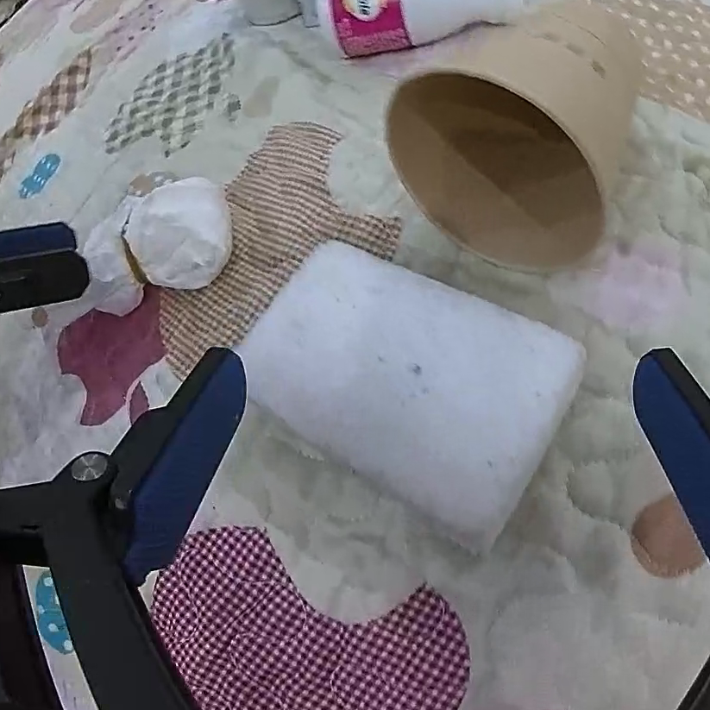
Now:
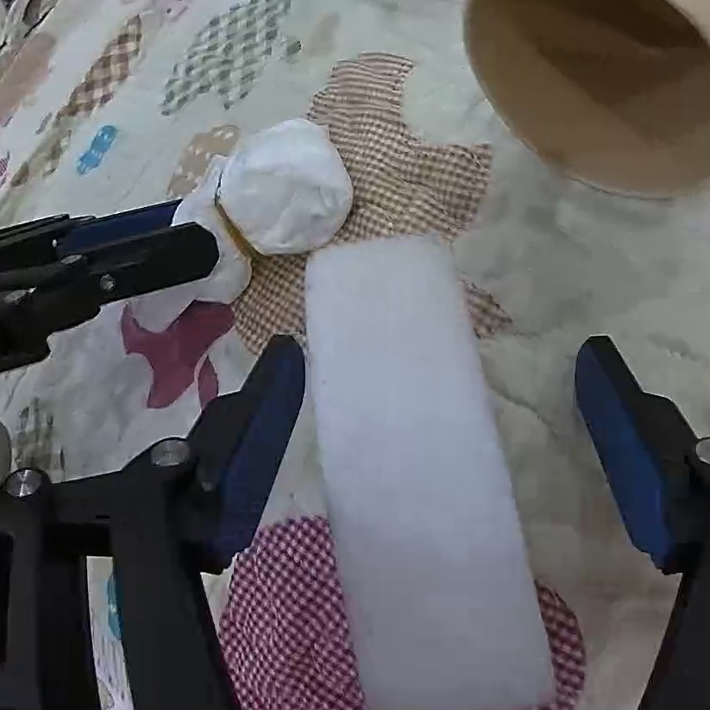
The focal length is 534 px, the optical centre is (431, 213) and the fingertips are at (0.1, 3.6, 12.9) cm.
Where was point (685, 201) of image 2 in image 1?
[562, 275]
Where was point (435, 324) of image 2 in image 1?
[342, 368]
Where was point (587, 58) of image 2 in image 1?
[493, 147]
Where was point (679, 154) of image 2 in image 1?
[562, 236]
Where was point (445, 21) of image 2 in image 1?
[373, 99]
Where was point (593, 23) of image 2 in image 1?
[499, 117]
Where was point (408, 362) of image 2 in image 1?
[316, 398]
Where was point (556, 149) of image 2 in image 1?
[455, 226]
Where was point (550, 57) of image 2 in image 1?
[457, 146]
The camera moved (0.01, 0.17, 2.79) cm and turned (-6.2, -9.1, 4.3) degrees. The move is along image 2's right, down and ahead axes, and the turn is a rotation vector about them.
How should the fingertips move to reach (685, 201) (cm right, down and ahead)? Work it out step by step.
Match in image 1: (562, 275)
Lens distortion: too large to triangulate
Depth by eye ~ 13.9 cm
Right of the camera ~ 7.2 cm
Down from the camera ~ -0.3 cm
Offset = (right, down, depth) - fingertips = (7.2, -0.3, 13.9) - (0.1, 3.6, 12.9) = (7.1, -3.9, 1.0) cm
Would the fingertips close on that exact spot? no
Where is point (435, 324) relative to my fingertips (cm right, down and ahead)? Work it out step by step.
Match in image 1: (342, 368)
Lens distortion: too large to triangulate
Depth by eye ~ 12.2 cm
Right of the camera = (x - centre x) * depth / focal length = (435 - 431) * 12.2 / 534 = 0.1 cm
Down from the camera = (y - centre y) * depth / focal length = (324 - 213) * 12.2 / 534 = 2.5 cm
Offset = (right, down, depth) - fingertips = (0.1, 2.5, 12.2) - (0.1, 3.6, 12.9) = (0.0, -1.1, -0.7) cm
Would the fingertips close on that exact spot? maybe
